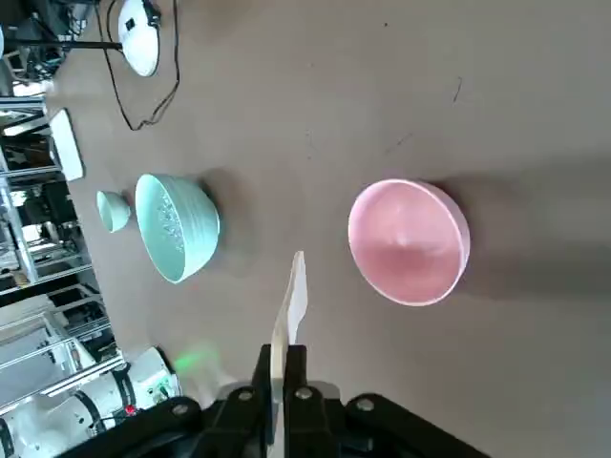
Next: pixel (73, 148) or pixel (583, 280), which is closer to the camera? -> Pixel (583, 280), it seems.
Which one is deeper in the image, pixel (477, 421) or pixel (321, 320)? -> It's pixel (321, 320).
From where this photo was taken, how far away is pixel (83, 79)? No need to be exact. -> Roughly 41 inches.
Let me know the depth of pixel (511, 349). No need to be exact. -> Estimated at 14 inches.
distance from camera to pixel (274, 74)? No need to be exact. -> 19 inches, roughly.
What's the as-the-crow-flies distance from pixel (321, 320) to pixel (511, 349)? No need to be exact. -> Estimated: 10 inches.
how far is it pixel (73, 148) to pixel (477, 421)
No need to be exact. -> About 56 inches, straight-line.
